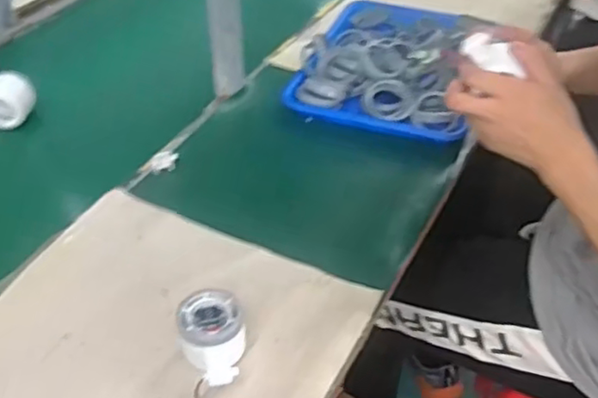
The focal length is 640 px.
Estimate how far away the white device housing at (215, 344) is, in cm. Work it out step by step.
Opposite edges: (211, 289), (211, 387)
True span ≈ 8.7 cm
Apparent span = 387 − 289 = 98 px
Depth = focal length × true span / apparent span = 640 × 8.7 / 98 = 56.8 cm
